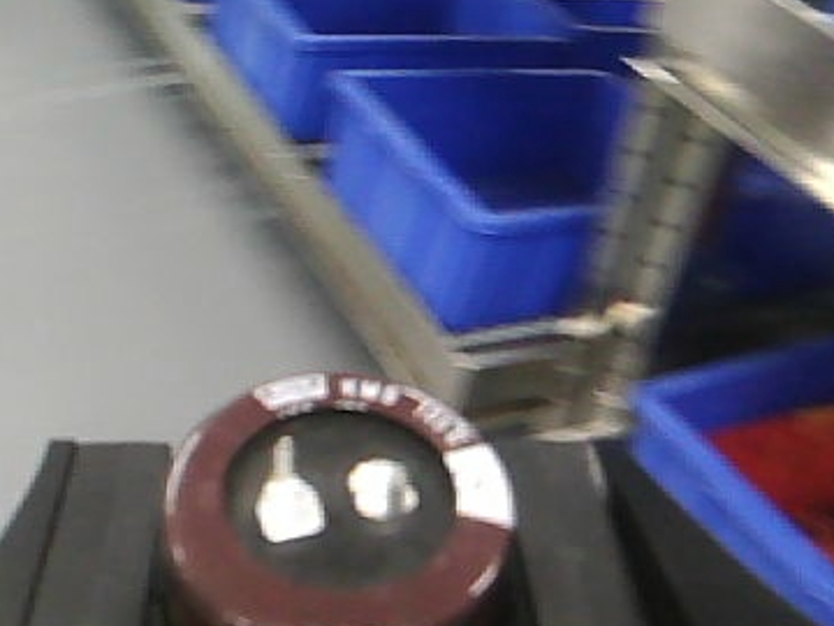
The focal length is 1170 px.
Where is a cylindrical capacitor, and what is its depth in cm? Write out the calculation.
Location: (339, 511)
Opposite edges: (172, 590), (494, 590)
Apparent span = 494 - 172 = 322 px
True span ≈ 2.3 cm
Depth = focal length · true span / apparent span = 1170 · 2.3 / 322 = 8.4 cm
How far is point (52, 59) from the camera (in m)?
2.484
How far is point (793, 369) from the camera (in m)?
0.923
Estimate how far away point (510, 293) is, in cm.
106.4
